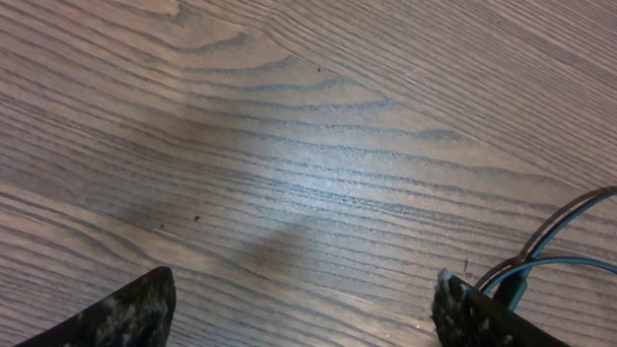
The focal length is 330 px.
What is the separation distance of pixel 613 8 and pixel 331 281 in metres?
0.293

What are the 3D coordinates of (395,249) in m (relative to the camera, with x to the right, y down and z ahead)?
(0.053, 0.046, 0.200)

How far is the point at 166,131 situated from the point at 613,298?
1.039ft

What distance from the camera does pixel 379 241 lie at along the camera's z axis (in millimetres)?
198

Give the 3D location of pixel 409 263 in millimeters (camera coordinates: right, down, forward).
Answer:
(62, 55, 201)

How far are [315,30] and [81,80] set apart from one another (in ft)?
0.431

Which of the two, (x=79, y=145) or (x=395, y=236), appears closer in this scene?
(x=79, y=145)

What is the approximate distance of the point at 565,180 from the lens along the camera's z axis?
229 mm

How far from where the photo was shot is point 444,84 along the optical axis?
8.42 inches

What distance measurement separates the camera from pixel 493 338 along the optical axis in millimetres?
67

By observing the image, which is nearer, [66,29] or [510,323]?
[510,323]

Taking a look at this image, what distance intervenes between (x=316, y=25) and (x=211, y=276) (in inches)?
6.19

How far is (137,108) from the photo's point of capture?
6.92 inches

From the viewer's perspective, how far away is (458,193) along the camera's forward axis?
0.211 meters

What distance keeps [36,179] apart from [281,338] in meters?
0.152

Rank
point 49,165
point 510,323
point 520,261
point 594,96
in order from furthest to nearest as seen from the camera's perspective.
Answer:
point 594,96 → point 520,261 → point 49,165 → point 510,323

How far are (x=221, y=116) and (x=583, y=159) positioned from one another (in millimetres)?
251

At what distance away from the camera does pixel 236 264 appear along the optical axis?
0.181 meters

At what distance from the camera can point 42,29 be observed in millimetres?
169

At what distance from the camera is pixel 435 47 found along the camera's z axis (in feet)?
0.702

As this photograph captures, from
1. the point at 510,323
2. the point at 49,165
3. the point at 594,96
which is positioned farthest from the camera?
the point at 594,96

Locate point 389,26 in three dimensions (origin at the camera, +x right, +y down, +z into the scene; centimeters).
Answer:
(5.1, -9.3, 20.8)

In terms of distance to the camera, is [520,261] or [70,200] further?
[520,261]
